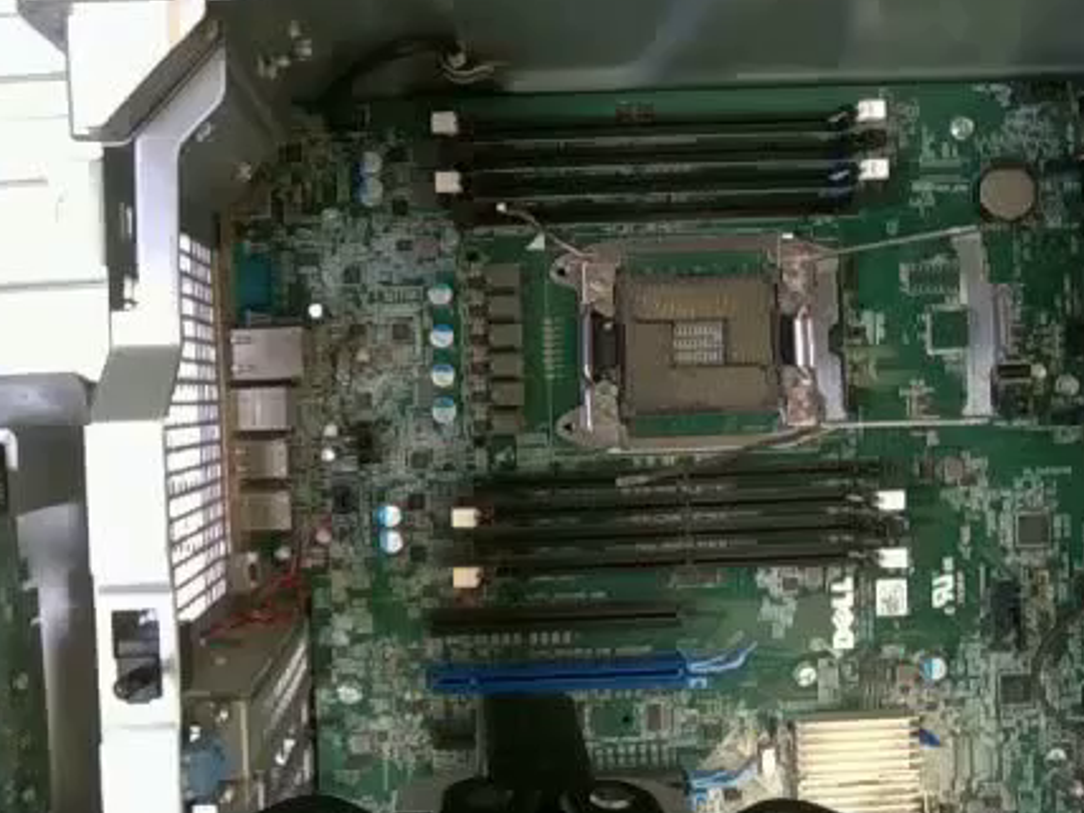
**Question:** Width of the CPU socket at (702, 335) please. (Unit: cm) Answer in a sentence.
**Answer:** I'd put it at 8.8 cm.

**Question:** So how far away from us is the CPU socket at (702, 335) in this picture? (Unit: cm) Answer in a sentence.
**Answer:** The depth is 35.6 cm.

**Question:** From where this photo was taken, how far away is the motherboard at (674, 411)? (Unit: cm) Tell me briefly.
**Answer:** Approximately 35.6 cm.

